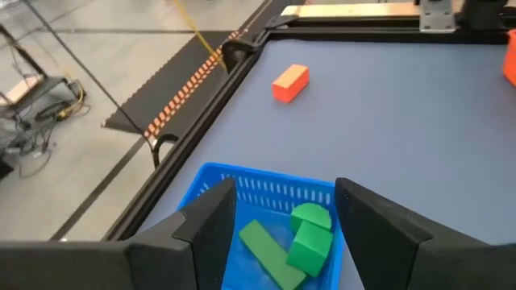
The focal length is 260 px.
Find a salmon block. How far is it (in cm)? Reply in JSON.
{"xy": [289, 84], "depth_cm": 39.8}
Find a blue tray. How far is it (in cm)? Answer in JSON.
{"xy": [271, 192], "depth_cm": 27.4}
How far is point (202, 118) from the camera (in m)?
0.41
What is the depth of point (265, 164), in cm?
34.1
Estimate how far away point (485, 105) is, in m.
0.34
